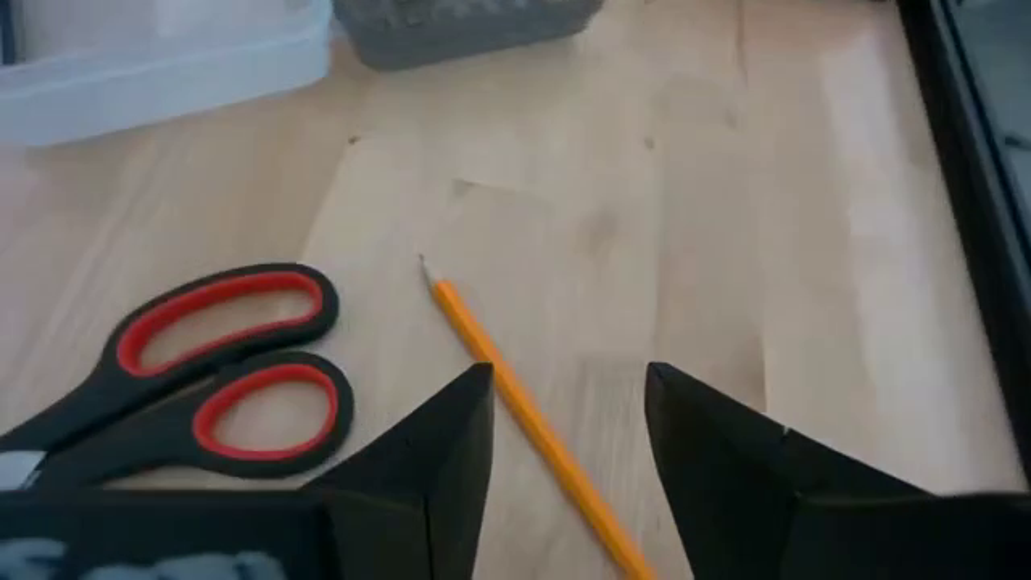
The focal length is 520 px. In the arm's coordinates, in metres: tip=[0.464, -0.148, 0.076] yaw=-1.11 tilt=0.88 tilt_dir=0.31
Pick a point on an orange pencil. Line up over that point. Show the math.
Orange pencil: at (571, 476)
Where the gripper would land: (506, 457)
Error right in the picture ~ 0.021 m
Error up in the picture ~ -0.006 m
Picture right, in the arm's axes = (cos(yaw), sin(yaw)) = (cos(-1.11), sin(-1.11)) = (0.445, -0.896)
Picture up, in the arm's axes = (-sin(yaw), cos(yaw)) = (0.896, 0.445)
Move = error right * picture right + error up * picture up = 0.021 * (0.445, -0.896) + (-0.006) * (0.896, 0.445) = (0.004, -0.021) m
Goal = tip + move = (0.464, -0.148) + (0.004, -0.021) = (0.468, -0.169) m
Distance to move = sqrt(0.004**2 + (-0.021)**2) = 0.021 m
Lined up already (within 0.02 m)? 0.021 >= 0.02, so no
